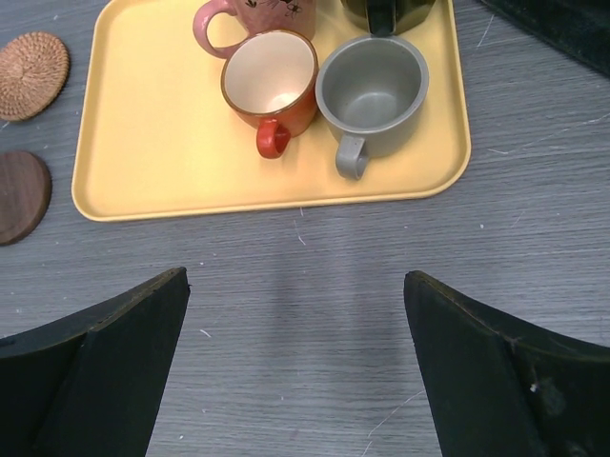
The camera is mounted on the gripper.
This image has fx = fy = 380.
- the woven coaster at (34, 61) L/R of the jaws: Left
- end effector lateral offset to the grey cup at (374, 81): Right: 5cm
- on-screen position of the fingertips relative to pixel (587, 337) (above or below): Above
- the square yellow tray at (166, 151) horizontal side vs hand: Left
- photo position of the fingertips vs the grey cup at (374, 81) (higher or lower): Lower
